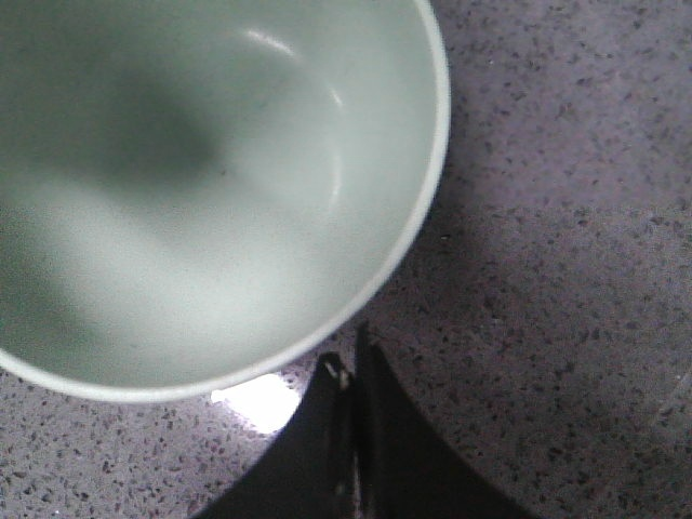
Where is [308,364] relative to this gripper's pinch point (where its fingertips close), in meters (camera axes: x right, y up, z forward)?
(-0.013, -0.003, 0.042)

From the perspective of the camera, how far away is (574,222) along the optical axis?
0.162 m

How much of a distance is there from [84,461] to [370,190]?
0.382 feet

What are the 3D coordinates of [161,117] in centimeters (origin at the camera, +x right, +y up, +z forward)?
(-6.2, 4.3, 17.6)

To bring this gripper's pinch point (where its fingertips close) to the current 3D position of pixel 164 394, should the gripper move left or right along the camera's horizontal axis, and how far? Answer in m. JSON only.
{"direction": "left", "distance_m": 0.038}

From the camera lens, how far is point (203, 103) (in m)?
0.177

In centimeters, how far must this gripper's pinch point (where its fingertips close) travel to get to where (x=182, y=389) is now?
3.6

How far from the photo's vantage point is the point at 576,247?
6.32 inches

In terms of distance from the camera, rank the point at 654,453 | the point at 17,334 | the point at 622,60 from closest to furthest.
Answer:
the point at 17,334, the point at 654,453, the point at 622,60

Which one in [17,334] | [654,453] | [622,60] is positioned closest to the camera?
[17,334]

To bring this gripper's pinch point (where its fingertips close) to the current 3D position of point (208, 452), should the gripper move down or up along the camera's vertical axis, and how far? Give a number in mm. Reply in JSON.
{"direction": "down", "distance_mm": 28}

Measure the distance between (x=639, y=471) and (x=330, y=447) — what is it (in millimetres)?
113

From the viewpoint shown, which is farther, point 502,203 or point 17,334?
point 502,203

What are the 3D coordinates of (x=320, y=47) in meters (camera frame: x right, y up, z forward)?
(-0.009, 0.063, 0.167)

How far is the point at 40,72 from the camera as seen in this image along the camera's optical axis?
0.151m

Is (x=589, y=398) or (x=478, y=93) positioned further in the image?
(x=478, y=93)

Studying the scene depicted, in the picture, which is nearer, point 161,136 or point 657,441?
point 657,441

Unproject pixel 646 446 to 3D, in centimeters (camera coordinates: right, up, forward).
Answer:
(8.2, -5.5, 14.8)

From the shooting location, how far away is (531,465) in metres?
0.150

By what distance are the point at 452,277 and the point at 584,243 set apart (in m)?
0.041

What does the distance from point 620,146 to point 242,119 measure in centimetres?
12.0

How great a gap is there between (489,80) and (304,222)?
0.076 metres

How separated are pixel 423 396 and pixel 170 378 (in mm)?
75

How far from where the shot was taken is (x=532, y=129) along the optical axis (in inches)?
6.64

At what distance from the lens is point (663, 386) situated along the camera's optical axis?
5.95 inches

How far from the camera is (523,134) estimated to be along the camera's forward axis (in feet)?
0.553

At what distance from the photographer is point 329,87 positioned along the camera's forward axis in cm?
17.1
